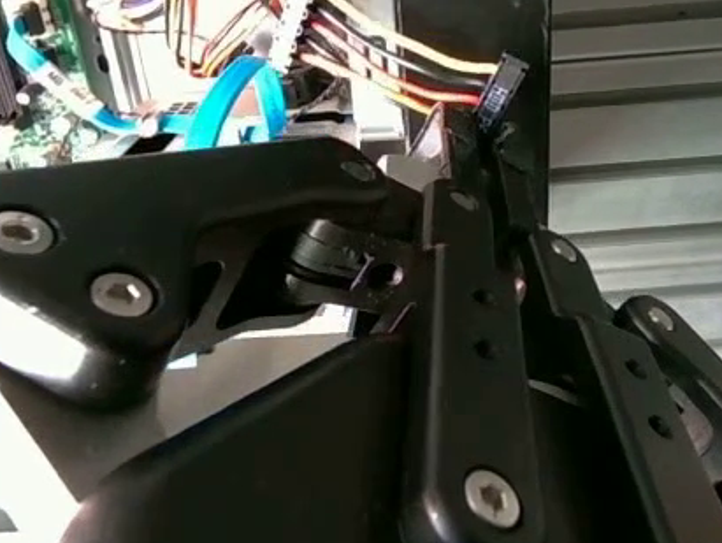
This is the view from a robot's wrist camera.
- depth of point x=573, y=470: 3 inches
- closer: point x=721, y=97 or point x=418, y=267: Point x=418, y=267
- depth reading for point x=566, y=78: 13 inches
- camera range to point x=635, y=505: 3 inches
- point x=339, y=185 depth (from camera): 5 inches
